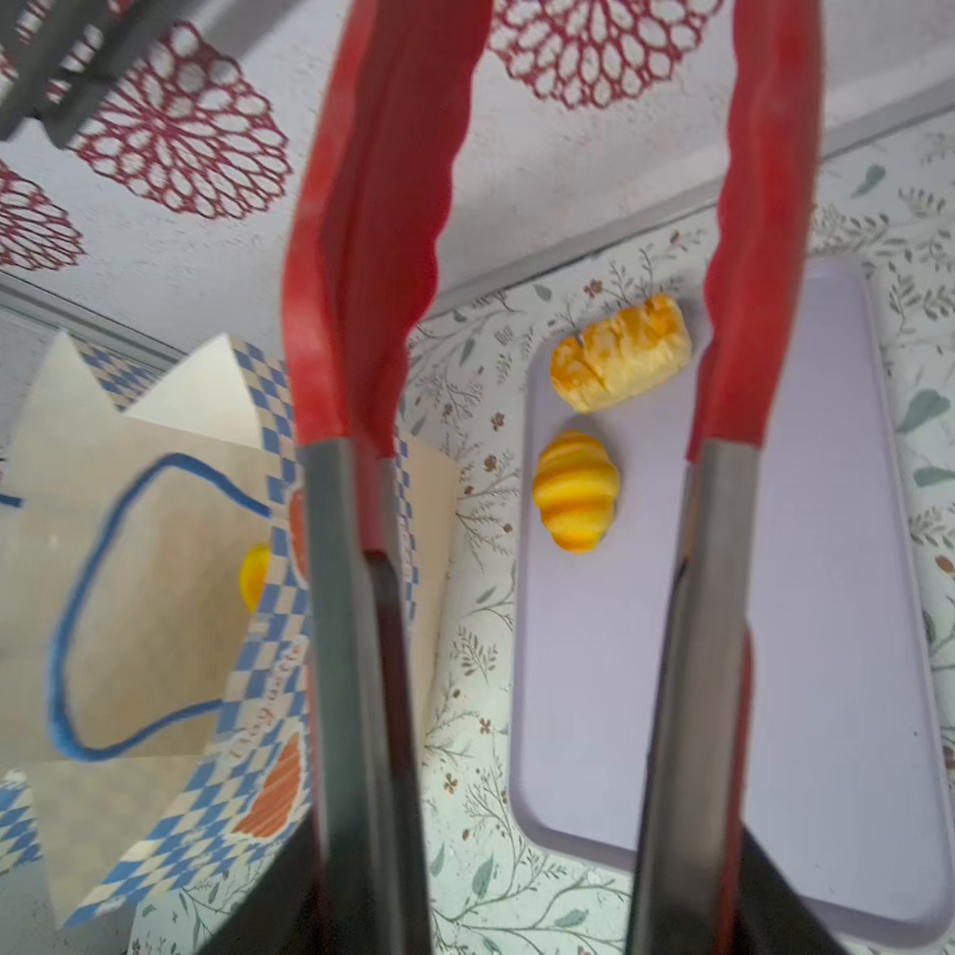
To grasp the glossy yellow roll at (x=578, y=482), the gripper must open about 2.5 inches.
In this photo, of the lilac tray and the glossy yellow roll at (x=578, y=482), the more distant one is the glossy yellow roll.
